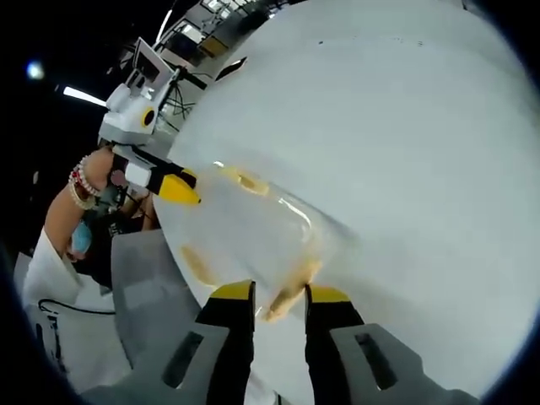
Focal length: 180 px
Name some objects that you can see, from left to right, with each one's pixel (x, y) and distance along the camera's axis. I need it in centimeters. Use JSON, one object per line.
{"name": "black smartphone", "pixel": [234, 67], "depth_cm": 44.2}
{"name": "clear plastic container", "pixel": [244, 225], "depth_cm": 25.2}

